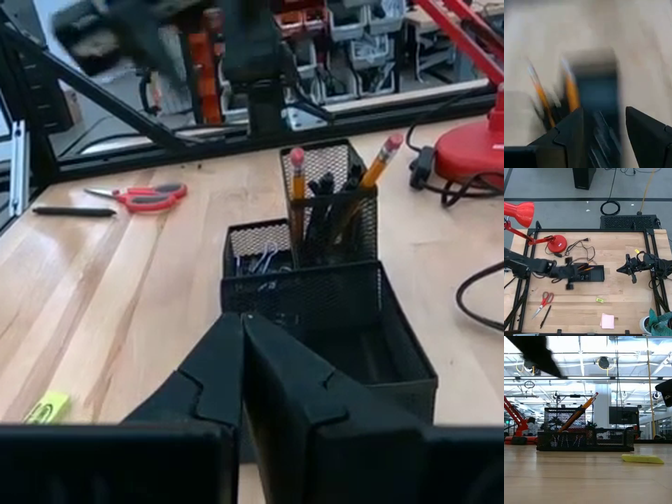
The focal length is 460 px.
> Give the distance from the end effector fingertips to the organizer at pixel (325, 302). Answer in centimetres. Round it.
20 cm.
